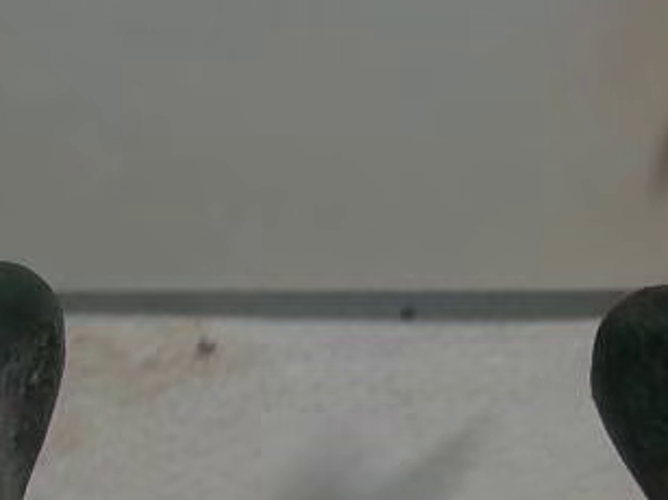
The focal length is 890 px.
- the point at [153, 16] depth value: 18 cm
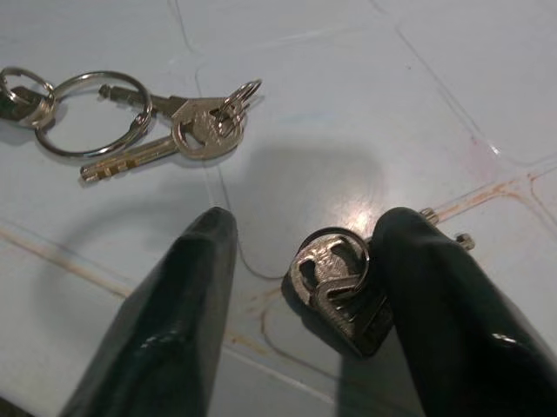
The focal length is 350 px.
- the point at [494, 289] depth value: 6 cm
